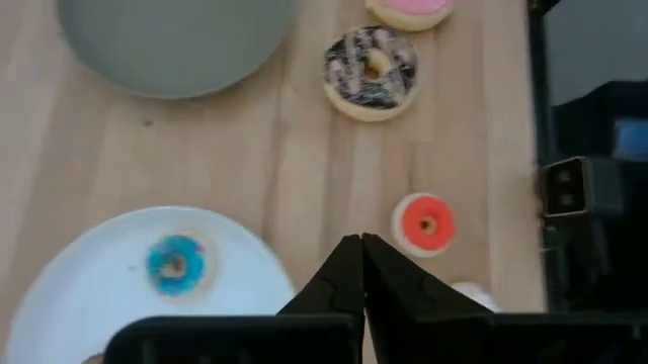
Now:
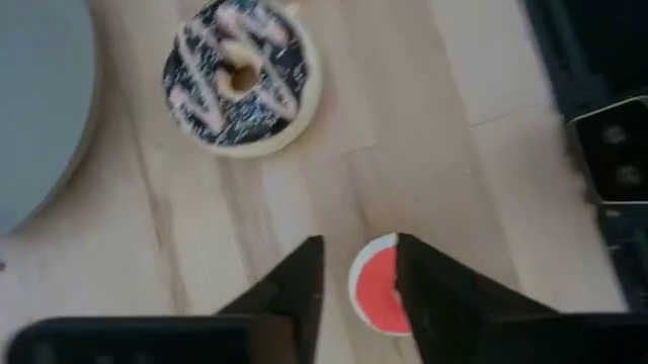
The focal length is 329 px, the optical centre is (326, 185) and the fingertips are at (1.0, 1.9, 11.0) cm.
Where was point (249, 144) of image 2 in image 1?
[367, 108]
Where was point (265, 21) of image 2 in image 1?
[402, 48]
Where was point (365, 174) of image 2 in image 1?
[419, 158]
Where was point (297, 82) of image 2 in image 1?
[407, 86]
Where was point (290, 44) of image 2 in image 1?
[411, 65]
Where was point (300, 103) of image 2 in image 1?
[405, 98]
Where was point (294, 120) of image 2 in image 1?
[398, 106]
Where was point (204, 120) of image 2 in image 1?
[348, 84]
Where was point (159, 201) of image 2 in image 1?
[281, 123]
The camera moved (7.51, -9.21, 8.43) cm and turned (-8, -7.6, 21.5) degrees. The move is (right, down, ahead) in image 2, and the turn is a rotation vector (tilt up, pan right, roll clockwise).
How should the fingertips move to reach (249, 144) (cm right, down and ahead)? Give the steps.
Match in image 1: (367, 108)
Lens distortion: small
With the camera's turn undone = (367, 108) rotated by (8, 7.6, -21.5) degrees = (372, 37)
Parallax in x = 372 − 249 = 123 px
Pixels from centre = 372 − 326 = 46 px
Depth = (focal length × move right − pixels from centre × move ahead) ÷ parallax = (329 × 7.51 − 46 × 8.43) ÷ 123 = (2470.79 − 387.78) ÷ 123 = 2083.01 ÷ 123 = 16.9 cm
Right of the camera = (x − centre x) × depth ÷ focal length = (249 − 326) × 16.9 ÷ 329 = -4.0 cm
Down from the camera = (y − centre y) × depth ÷ focal length = (144 − 185) × 16.9 ÷ 329 = -2.1 cm
Offset = (right, down, depth) − fingertips = (-4.0, -2.1, 16.9) − (1.0, 1.9, 11.0) = (-5.0, -4.0, 5.9) cm
Between the fingers? no
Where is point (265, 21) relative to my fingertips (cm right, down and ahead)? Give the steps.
Match in image 1: (402, 48)
Lens distortion: small
With the camera's turn undone = (402, 48) rotated by (8, 7.6, -21.5) degrees = (385, -44)
Parallax in x = 385 − 265 = 120 px
Pixels from centre = 385 − 326 = 59 px
Depth = (focal length × move right − pixels from centre × move ahead) ÷ parallax = (329 × 7.51 − 59 × 8.43) ÷ 120 = (2470.79 − 497.37) ÷ 120 = 1973.42 ÷ 120 = 16.4 cm
Right of the camera = (x − centre x) × depth ÷ focal length = (265 − 326) × 16.4 ÷ 329 = -3.0 cm
Down from the camera = (y − centre y) × depth ÷ focal length = (21 − 185) × 16.4 ÷ 329 = -8.2 cm
Offset = (right, down, depth) − fingertips = (-3.0, -8.2, 16.4) − (1.0, 1.9, 11.0) = (-4.0, -10.1, 5.4) cm
Between the fingers? no
